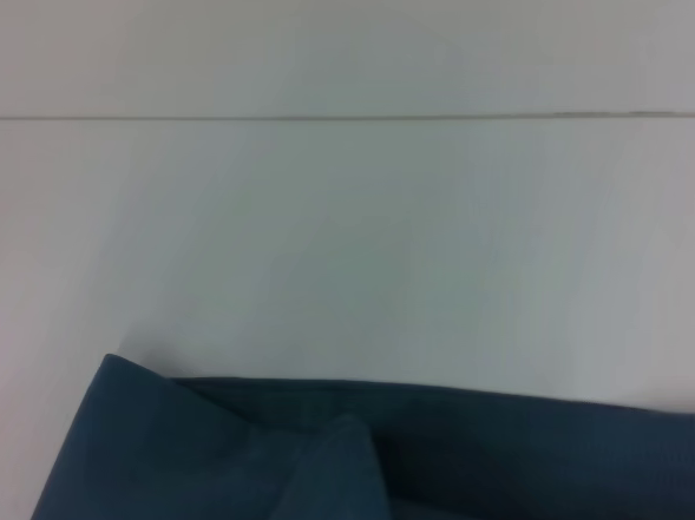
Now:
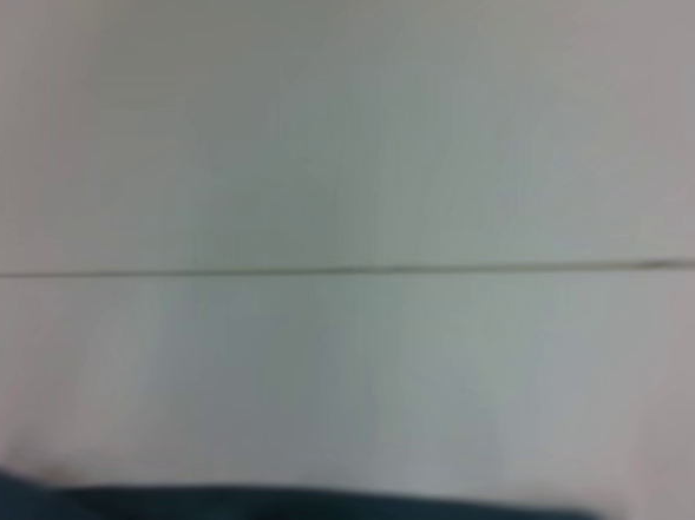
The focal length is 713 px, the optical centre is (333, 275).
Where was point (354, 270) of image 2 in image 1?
[596, 112]
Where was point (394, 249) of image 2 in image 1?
[647, 88]
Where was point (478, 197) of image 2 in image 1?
out of view
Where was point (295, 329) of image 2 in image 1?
[526, 176]
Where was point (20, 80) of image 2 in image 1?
out of view
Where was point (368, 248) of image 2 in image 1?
[613, 87]
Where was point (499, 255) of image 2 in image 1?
out of view
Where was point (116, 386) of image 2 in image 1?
[326, 229]
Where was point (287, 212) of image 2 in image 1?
[510, 50]
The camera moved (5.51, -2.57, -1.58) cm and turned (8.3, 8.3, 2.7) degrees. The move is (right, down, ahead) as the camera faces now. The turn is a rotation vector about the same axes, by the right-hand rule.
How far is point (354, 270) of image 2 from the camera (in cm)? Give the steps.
In image 1: (596, 112)
Lens distortion: small
Corrected for the turn = (596, 112) rotated by (-8.3, -8.3, -2.7) degrees = (474, 213)
Shift in x = 474 - 354 = 120 px
Pixels from centre = 474 - 333 = 141 px
Depth = (focal length * move right - pixels from centre * move ahead) / shift = (713 * 5.51 - 141 * (-1.58)) / 120 = (3928.63 - (-222.78)) / 120 = 4151.41 / 120 = 34.6 cm
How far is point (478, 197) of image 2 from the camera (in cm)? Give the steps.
In image 1: out of view, so can't triangulate
Depth by eye ~ 35.3 cm
